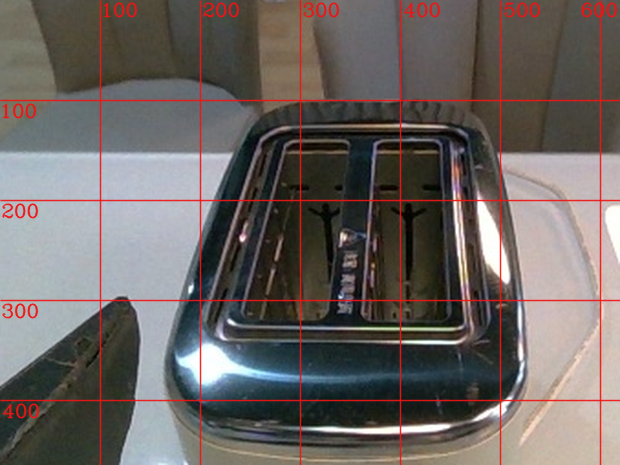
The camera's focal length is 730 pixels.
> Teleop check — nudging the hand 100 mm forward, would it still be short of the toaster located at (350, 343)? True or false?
True.
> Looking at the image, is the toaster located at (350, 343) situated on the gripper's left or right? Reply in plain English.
The side of the gripper that the toaster located at (350, 343) is on is the left.
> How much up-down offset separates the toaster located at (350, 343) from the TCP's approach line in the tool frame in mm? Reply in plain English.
From the hand camera's perspective, the toaster located at (350, 343) is offset from the gripper centerline by 141 mm down.
